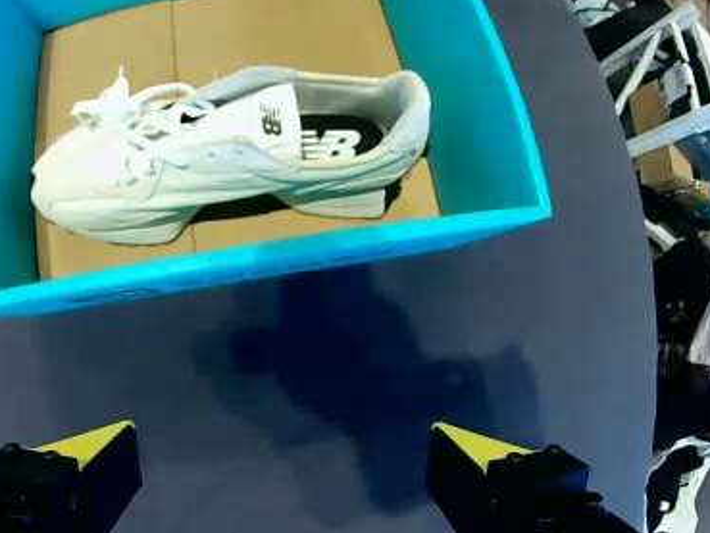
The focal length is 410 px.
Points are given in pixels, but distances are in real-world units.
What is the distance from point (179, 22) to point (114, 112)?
17.3 centimetres

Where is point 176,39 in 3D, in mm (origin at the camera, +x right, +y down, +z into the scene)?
(-158, -217, 310)

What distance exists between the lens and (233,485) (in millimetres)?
296

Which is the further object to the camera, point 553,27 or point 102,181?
point 553,27

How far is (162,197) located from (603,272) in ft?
1.448

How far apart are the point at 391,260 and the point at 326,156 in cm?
10.6

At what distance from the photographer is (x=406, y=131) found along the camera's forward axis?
0.231 m

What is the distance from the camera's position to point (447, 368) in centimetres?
34.6

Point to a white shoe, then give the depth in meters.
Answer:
(222,156), 0.207 meters

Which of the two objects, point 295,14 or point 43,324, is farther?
point 295,14

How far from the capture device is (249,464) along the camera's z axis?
301 mm

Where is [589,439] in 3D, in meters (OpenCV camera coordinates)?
(0.282, 0.192, 0.383)

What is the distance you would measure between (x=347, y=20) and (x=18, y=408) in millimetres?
488

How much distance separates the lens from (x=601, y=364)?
39.2 centimetres

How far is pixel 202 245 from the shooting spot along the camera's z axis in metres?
0.306

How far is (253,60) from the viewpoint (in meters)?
0.325

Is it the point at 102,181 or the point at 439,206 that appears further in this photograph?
the point at 439,206

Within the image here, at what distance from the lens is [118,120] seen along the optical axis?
21.1 centimetres
